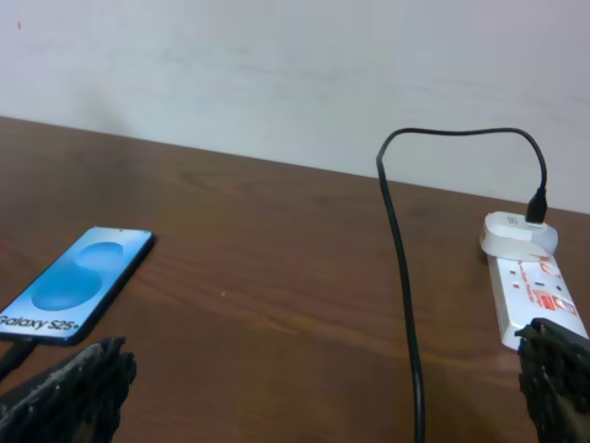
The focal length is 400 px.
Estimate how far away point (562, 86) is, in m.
0.508
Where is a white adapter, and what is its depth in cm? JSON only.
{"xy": [518, 241], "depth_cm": 39.7}
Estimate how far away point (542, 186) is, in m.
0.403
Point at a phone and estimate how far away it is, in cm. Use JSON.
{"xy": [53, 313], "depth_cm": 32.0}
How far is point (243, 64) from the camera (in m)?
0.591
